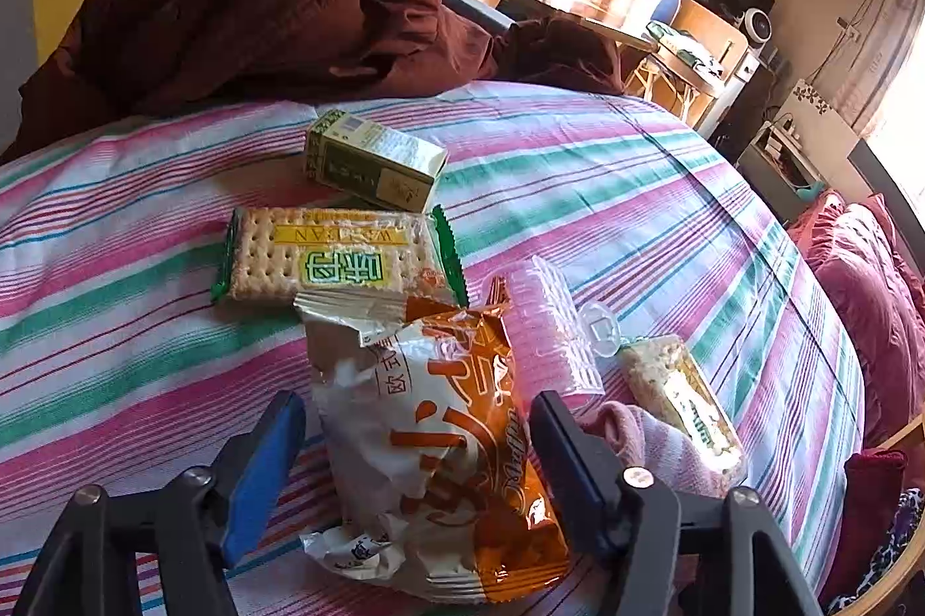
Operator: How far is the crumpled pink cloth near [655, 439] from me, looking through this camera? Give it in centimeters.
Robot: 13.3 cm
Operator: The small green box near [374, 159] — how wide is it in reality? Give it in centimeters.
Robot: 4.1 cm
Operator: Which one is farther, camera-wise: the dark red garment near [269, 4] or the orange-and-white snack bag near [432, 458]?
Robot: the dark red garment
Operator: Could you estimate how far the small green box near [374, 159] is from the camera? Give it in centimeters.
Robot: 19.1 cm
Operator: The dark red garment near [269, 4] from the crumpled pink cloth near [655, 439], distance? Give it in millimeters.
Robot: 280 mm
